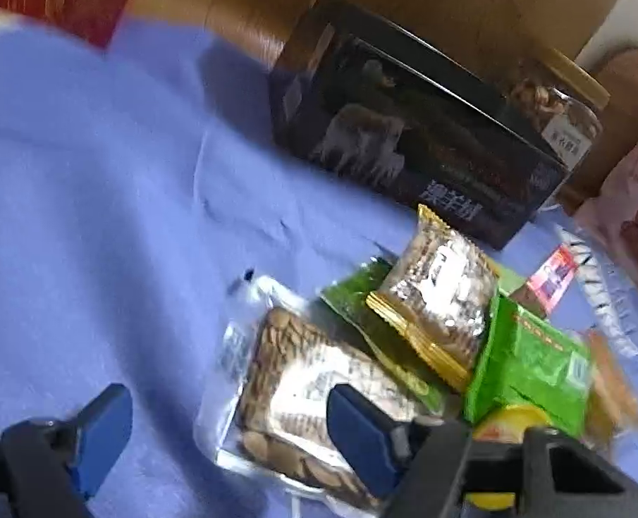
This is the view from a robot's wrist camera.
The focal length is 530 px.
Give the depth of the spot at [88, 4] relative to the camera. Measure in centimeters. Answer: approximately 26.8 centimeters
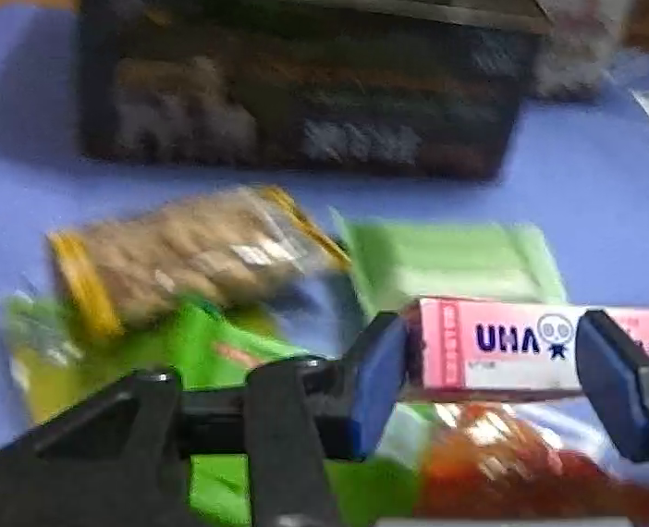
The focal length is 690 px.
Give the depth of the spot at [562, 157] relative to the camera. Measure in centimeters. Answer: approximately 34.7 centimeters
